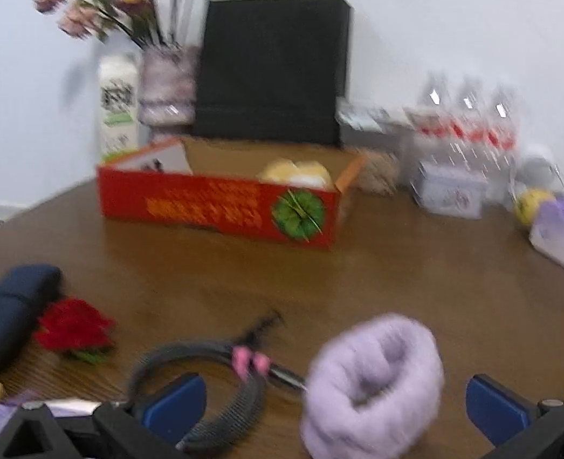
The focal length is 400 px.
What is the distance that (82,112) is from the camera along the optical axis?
88.6 cm

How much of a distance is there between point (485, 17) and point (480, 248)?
0.44 meters

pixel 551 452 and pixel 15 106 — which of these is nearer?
pixel 551 452

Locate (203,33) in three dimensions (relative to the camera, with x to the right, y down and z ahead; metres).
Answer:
(-0.147, -0.346, 0.639)

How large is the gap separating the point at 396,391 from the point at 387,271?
0.755 feet

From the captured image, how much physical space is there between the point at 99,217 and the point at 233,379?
374 millimetres

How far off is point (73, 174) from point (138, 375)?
890 millimetres

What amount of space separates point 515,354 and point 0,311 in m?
0.42

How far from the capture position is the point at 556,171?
22.14 inches

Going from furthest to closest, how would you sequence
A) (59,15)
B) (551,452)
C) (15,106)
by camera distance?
(15,106) > (59,15) > (551,452)

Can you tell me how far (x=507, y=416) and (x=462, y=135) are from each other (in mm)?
627

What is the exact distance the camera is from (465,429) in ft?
0.68

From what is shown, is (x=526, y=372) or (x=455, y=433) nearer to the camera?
(x=455, y=433)

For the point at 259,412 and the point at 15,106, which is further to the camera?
the point at 15,106

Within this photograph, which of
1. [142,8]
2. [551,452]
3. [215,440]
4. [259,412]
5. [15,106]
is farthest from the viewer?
[15,106]

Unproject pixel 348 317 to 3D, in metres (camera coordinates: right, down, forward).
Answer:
(0.054, 0.072, 0.323)

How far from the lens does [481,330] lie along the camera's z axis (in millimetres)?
305

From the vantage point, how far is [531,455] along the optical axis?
5.4cm

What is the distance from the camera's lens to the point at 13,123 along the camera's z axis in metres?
0.96

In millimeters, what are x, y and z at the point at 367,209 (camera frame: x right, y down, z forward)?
(123, -30, 575)

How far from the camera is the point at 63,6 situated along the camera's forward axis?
0.80 m

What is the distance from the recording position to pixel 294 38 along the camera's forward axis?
1.944 ft

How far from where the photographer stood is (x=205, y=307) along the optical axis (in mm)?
333
